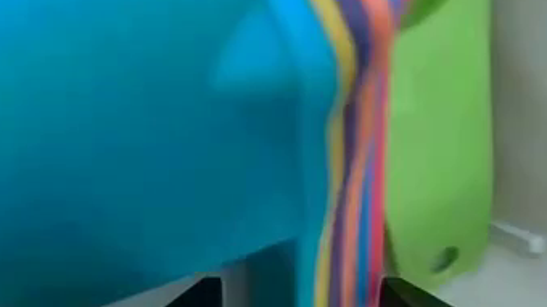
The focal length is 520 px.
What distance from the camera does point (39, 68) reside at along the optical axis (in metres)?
0.06

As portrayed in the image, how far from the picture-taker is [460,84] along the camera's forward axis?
133 millimetres

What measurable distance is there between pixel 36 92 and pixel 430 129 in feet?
0.31

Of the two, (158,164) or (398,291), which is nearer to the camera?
(158,164)

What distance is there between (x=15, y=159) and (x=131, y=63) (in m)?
0.02

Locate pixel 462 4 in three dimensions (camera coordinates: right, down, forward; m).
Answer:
(0.044, -0.035, 0.129)

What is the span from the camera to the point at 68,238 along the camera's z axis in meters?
0.07

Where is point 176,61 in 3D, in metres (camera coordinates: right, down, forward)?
(-0.012, -0.011, 0.063)

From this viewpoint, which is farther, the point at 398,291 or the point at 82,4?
the point at 398,291

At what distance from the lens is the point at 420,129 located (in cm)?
12.9

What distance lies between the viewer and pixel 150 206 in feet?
0.23

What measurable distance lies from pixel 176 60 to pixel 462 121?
3.65 inches

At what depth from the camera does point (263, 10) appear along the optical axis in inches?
2.60

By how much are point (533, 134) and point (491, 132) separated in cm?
1.1

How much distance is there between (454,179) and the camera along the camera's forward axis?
5.34 inches

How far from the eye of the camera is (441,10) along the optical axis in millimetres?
127

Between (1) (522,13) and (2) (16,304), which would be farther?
(1) (522,13)

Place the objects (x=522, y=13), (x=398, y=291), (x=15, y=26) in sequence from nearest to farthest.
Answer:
(x=15, y=26) < (x=398, y=291) < (x=522, y=13)

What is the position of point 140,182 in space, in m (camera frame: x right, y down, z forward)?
(-0.018, 0.004, 0.069)

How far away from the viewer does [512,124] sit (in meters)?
0.14

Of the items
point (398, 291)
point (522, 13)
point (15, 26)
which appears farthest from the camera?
point (522, 13)
